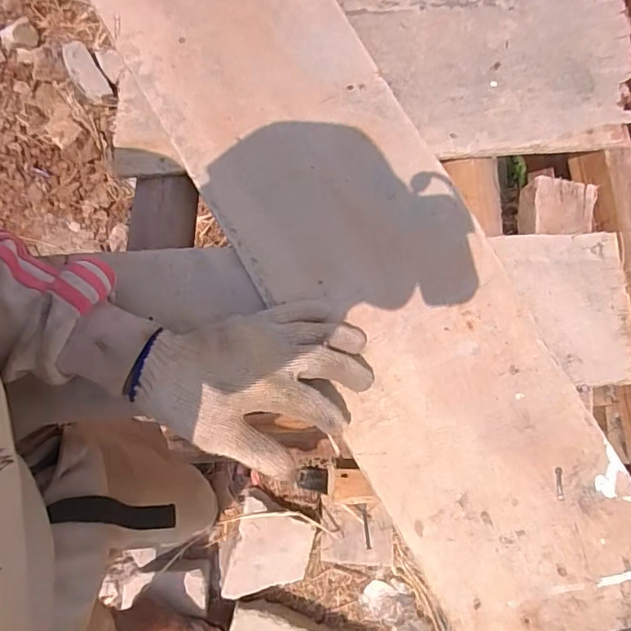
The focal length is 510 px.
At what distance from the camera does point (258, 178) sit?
46.4 centimetres

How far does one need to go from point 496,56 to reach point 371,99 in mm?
144

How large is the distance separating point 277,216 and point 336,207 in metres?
0.054

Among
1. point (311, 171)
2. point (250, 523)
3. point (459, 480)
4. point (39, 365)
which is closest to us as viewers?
point (39, 365)

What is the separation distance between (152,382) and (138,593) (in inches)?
40.81

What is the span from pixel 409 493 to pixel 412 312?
15.3 centimetres

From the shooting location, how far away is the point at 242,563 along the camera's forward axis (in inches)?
50.11

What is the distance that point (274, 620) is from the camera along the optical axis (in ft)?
4.106

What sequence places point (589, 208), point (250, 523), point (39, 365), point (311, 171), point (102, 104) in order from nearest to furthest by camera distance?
point (39, 365), point (311, 171), point (589, 208), point (250, 523), point (102, 104)

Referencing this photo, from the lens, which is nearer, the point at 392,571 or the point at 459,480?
the point at 459,480

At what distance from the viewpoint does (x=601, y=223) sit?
0.525 metres

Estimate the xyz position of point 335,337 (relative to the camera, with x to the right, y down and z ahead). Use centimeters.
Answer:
(1.5, 1.8, 41.3)

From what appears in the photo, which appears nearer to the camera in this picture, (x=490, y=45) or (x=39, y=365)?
(x=39, y=365)

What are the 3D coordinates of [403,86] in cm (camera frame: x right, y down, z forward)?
(8.6, -22.6, 51.1)

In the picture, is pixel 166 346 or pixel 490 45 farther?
pixel 490 45

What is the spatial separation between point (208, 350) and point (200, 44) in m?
0.313

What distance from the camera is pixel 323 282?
0.449 m

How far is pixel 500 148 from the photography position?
0.502m

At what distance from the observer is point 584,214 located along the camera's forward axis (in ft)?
1.710

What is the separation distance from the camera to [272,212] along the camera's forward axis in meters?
0.461

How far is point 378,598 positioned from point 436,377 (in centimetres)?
116.1

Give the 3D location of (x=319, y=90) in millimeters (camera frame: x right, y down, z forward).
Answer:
(3, -212, 487)

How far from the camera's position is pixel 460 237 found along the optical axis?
1.534 feet
